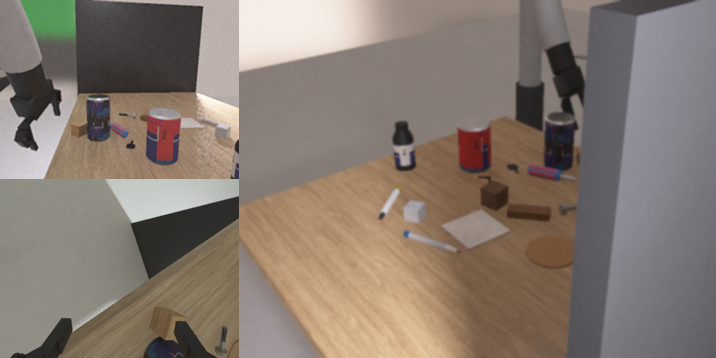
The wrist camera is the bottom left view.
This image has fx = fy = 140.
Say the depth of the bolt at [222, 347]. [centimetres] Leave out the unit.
31.7
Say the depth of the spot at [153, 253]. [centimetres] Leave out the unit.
117.2
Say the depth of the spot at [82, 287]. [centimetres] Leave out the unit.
110.5
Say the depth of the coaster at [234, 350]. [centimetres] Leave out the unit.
38.1
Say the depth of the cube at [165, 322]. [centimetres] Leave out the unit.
18.9
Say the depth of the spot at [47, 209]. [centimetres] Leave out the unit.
91.2
